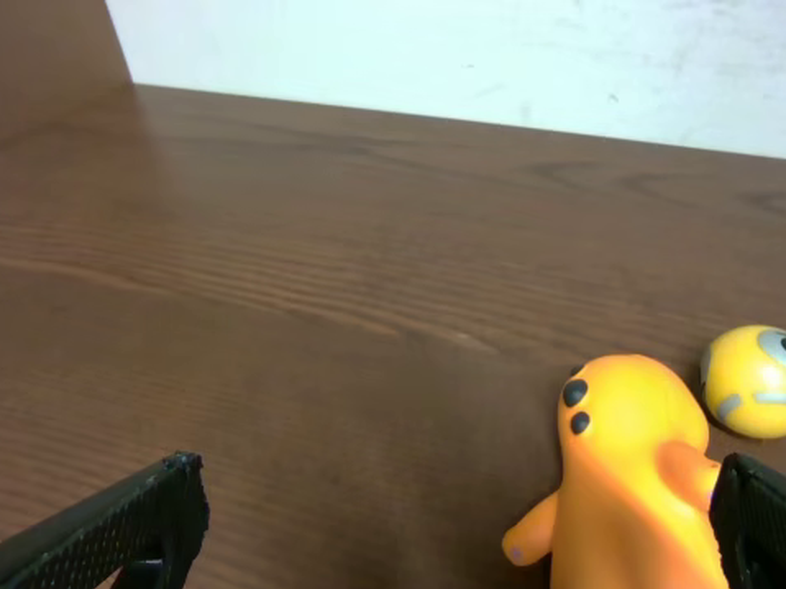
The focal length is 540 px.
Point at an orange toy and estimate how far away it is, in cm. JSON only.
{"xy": [621, 524], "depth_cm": 18.8}
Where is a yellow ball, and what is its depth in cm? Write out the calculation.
Location: (760, 368)
Endpoints: (763, 327), (763, 437)
Apparent span = 437 - 327 = 110 px
Physical span ≈ 5.5 cm
Distance = focal length · physical span / apparent span = 540 · 5.5 / 110 = 27.0 cm
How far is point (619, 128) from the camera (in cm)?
57.3
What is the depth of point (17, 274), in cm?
37.2
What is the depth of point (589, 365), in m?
0.246
